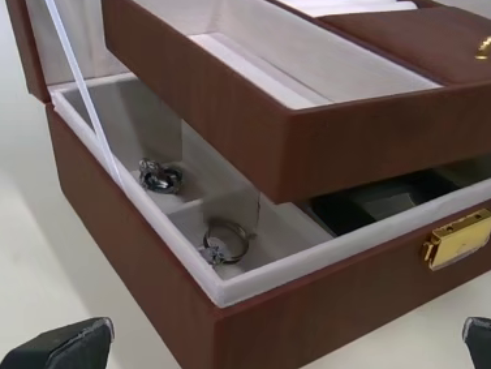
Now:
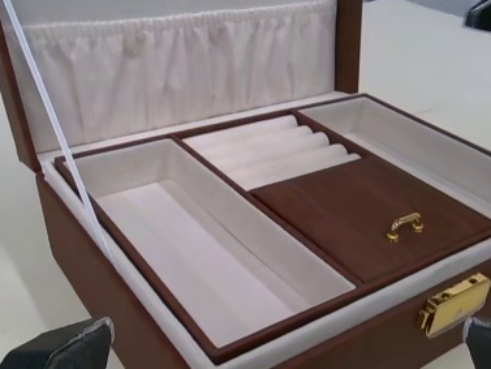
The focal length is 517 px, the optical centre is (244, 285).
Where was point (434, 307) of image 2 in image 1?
[438, 238]
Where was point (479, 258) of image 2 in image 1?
[487, 195]
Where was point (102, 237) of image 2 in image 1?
[113, 164]
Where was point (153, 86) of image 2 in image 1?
hidden
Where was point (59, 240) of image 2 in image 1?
[68, 171]
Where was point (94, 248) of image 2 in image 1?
[104, 173]
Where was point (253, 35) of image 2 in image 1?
out of view
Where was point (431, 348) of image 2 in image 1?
[433, 285]
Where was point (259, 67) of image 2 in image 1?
hidden
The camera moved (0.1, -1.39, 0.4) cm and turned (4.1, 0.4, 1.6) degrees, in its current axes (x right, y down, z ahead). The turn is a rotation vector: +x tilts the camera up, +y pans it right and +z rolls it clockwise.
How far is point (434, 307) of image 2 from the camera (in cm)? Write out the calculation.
Match in image 1: (438, 238)
Lens distortion: small
Without the rotation = (438, 238) rotated by (-4.1, -0.4, -1.6) degrees = (432, 270)
Parallax in y = 270 - 307 = -37 px
Pixels from centre = 270 - 285 = -15 px
Depth = (focal length × move down - pixels from centre × move ahead) / parallax = (517 × (-1.39) - (-15) × 0.4) / (-37) = (-718.63 - (-6)) / (-37) = -712.63 / (-37) = 19.3 cm
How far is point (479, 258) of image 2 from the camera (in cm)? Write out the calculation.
Match in image 1: (487, 195)
Lens distortion: small
Without the rotation = (487, 195) rotated by (-4.1, -0.4, -1.6) degrees = (478, 226)
Parallax in y = 226 - 258 = -32 px
Pixels from centre = 226 - 285 = -59 px
Depth = (focal length × move down - pixels from centre × move ahead) / parallax = (517 × (-1.39) - (-59) × 0.4) / (-32) = (-718.63 - (-23.6)) / (-32) = -695.03 / (-32) = 21.7 cm
